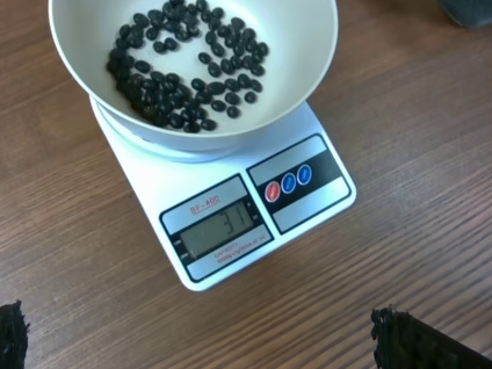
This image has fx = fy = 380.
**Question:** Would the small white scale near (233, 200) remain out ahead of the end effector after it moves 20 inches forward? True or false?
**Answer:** false

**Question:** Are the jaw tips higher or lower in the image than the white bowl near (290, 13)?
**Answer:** In the image, the jaw tips appear lower than the white bowl near (290, 13).

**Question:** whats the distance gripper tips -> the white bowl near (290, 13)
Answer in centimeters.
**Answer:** I'd put it at 24.0 centimeters.

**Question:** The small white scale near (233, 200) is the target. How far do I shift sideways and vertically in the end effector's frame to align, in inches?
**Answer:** It's 0.7 inches right and 2.1 inches down.

